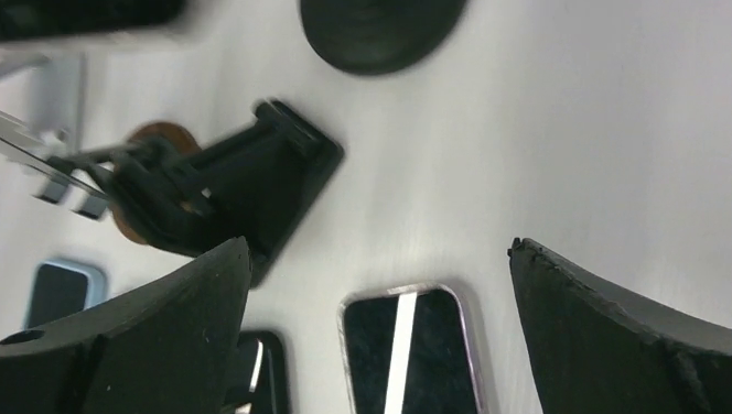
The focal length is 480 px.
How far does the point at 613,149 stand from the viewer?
0.756 ft

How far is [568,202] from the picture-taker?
238mm

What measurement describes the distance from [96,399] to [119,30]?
0.070 metres

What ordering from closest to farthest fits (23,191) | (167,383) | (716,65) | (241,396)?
(167,383), (716,65), (241,396), (23,191)

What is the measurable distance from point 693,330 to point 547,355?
0.149 feet

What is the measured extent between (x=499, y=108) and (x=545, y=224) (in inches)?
2.65

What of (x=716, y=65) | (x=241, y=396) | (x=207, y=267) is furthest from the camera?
(x=241, y=396)

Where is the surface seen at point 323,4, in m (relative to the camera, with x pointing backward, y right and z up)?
(-0.299, -0.027, 0.128)

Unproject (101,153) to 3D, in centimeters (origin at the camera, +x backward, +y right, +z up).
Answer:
(-31.2, -17.0, 3.5)

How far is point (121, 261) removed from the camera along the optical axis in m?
0.372

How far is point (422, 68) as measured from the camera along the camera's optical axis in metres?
0.279

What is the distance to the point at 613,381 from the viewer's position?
83 millimetres

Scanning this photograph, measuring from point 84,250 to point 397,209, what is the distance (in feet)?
0.895

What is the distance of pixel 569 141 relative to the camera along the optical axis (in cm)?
24.0

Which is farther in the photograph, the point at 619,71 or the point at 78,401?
the point at 619,71

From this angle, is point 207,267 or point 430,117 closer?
point 207,267

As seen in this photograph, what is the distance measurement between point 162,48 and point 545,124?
0.297m

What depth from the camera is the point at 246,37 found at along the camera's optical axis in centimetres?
34.0

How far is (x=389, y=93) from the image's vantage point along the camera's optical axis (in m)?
0.286

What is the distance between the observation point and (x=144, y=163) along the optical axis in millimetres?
252

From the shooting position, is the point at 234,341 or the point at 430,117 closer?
the point at 234,341

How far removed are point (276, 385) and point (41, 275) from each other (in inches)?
9.38

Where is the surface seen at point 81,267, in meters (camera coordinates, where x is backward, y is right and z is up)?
(-0.382, -0.223, -0.047)
